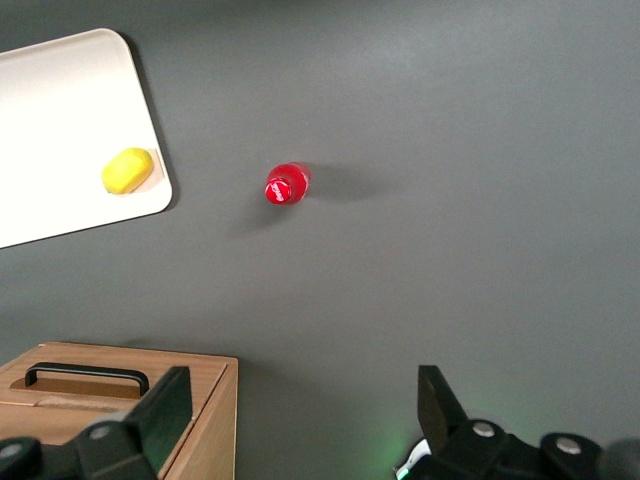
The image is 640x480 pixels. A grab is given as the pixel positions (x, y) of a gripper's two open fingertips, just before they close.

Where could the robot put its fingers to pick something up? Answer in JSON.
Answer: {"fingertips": [[114, 153], [146, 189]]}

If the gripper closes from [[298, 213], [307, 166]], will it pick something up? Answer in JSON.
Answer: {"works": false, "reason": "slips"}

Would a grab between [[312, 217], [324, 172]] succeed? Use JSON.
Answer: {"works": false, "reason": "misses"}

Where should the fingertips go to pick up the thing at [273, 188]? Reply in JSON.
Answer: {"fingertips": [[283, 215], [287, 159]]}

